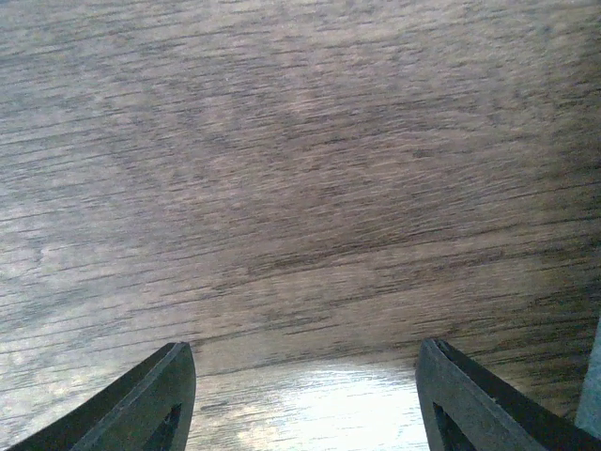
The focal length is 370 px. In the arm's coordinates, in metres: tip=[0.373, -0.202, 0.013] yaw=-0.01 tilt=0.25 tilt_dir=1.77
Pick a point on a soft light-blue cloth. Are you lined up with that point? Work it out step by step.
Soft light-blue cloth: at (585, 409)
Going straight down, the gripper lands at: (307, 353)
Offset right in the picture ≈ 0.074 m
Offset up in the picture ≈ -0.013 m
Picture right, in the arm's axes = (cos(yaw), sin(yaw)) = (cos(-0.01), sin(-0.01)) = (1.000, -0.010)
Picture up, in the arm's axes = (-sin(yaw), cos(yaw)) = (0.010, 1.000)
Move = offset right * picture right + offset up * picture up = 0.074 * (1.000, -0.010) + (-0.013) * (0.010, 1.000) = (0.074, -0.014) m
Target = tip + move = (0.373, -0.202) + (0.074, -0.014) = (0.447, -0.216) m
Length of the move = sqrt(0.074^2 + (-0.014)^2) = 0.075 m
Lined up (within 0.02 m)? 0.075 >= 0.02, so no
